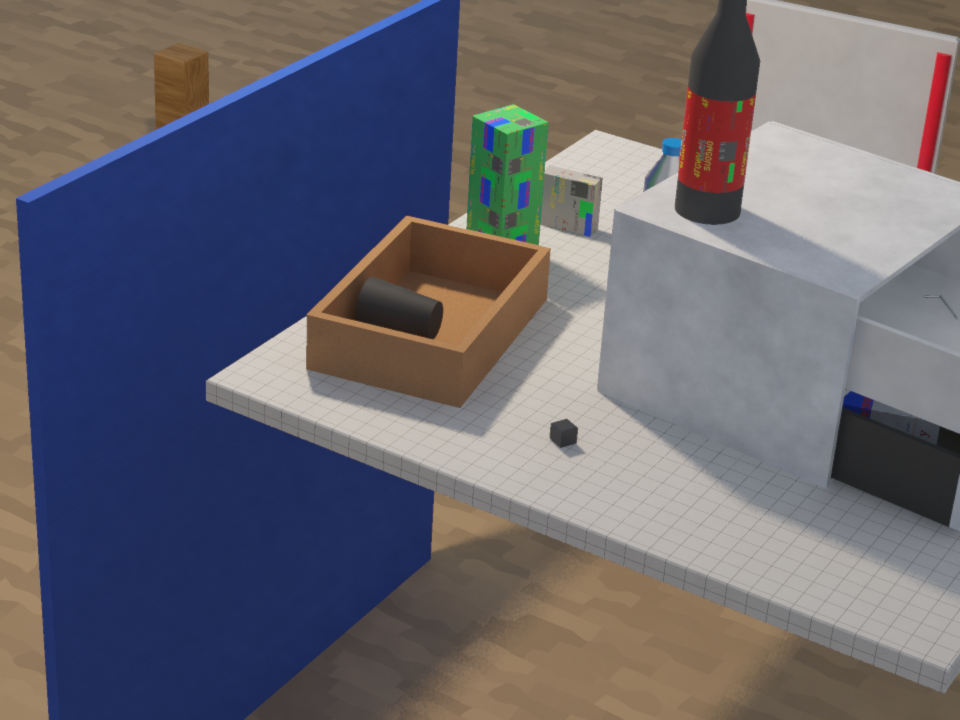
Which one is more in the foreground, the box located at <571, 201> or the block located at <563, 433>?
The block.
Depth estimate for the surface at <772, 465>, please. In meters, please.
2.35 m.
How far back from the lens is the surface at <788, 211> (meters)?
2.38 m.
